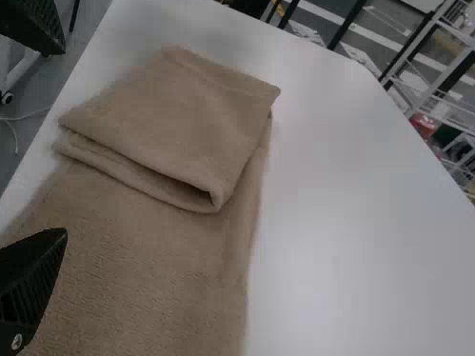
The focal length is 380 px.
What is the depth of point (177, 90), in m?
0.444
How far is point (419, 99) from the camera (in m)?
1.379
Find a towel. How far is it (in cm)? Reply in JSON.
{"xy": [152, 193], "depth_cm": 31.1}
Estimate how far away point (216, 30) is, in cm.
69.2
